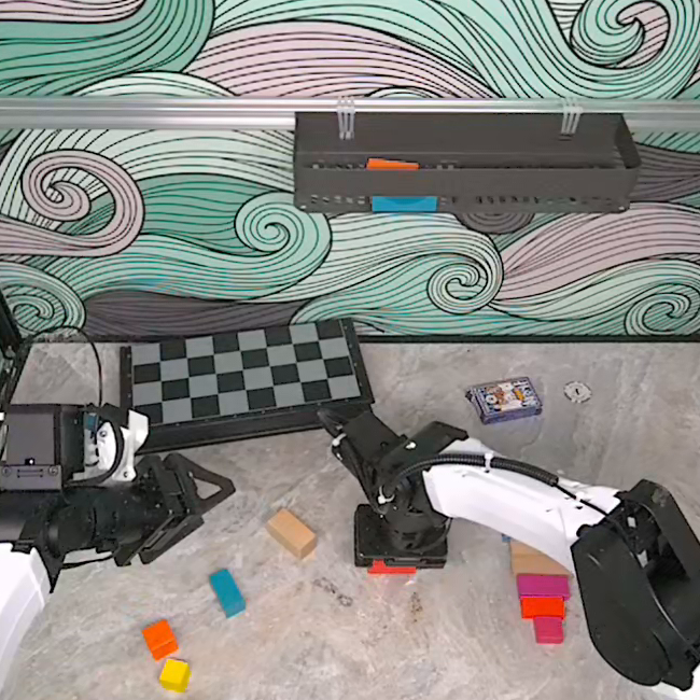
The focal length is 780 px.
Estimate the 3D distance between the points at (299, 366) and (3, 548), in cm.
65.3
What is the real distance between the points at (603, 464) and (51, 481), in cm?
75.1
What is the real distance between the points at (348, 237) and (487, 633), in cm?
58.0
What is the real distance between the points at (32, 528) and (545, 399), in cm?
80.6
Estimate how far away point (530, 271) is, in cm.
118.9
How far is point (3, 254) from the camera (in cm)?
115.2
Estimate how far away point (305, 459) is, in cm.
109.8
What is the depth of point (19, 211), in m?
1.101
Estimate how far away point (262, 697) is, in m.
0.878
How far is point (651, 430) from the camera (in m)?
1.132
